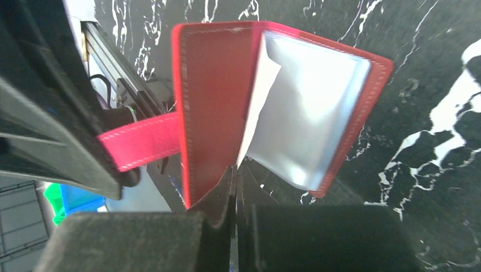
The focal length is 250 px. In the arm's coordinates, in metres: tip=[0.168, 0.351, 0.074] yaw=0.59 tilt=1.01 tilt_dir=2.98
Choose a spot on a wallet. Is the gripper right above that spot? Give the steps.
Wallet: at (234, 68)
Where the gripper would land: (299, 149)
Gap right in the image ≈ 0.006 m (measured parallel to the ground, though from here the point appears left of the landing spot)
Gap up in the image ≈ 0.059 m
Image right, in the arm's axes = (cos(yaw), sin(yaw)) = (cos(0.59), sin(0.59)) = (0.831, 0.556)
Image up, in the arm's axes = (-sin(yaw), cos(yaw)) = (-0.556, 0.831)
Move = gap right × image right + gap up × image up = 0.006 × (0.831, 0.556) + 0.059 × (-0.556, 0.831) = (-0.028, 0.052) m
New position = tip + move = (0.168, 0.351) + (-0.028, 0.052) = (0.140, 0.403) m
Length of the move = √((-0.028)² + 0.052²) = 0.059 m
Lined up (within 0.02 m)? 0.059 ≥ 0.02, so no
